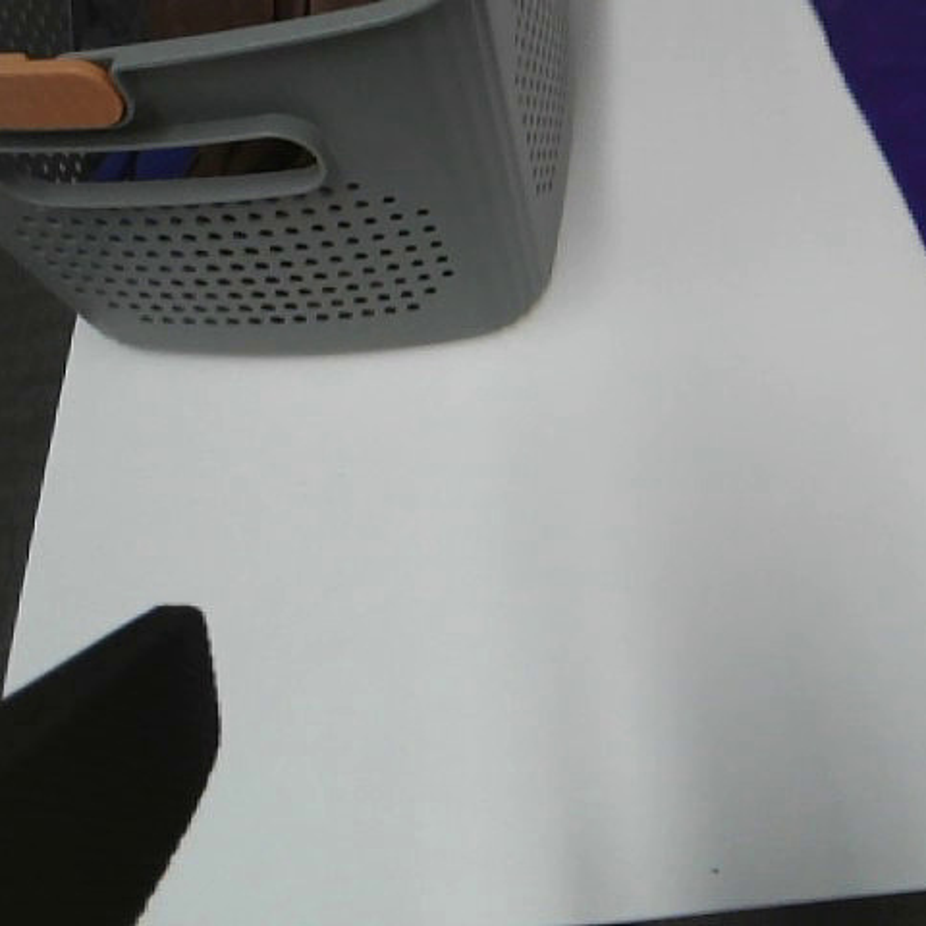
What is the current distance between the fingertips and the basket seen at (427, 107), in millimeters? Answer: Around 249 mm to the basket seen at (427, 107).
